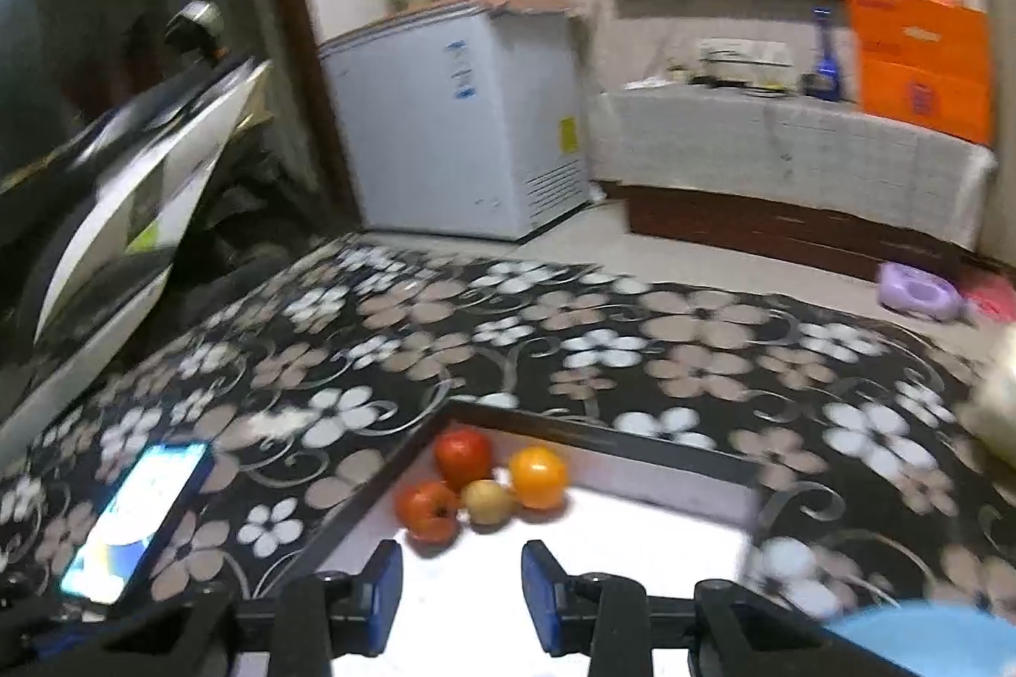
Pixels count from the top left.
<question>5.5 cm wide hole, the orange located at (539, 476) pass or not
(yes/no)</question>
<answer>Yes.</answer>
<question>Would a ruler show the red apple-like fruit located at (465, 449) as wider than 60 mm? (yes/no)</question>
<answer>No.</answer>
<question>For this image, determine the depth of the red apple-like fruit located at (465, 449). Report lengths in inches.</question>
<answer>11.2 in.</answer>
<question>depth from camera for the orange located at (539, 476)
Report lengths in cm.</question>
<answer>26.5 cm.</answer>
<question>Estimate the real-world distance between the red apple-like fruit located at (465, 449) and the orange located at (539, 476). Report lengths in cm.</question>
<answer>4.2 cm.</answer>
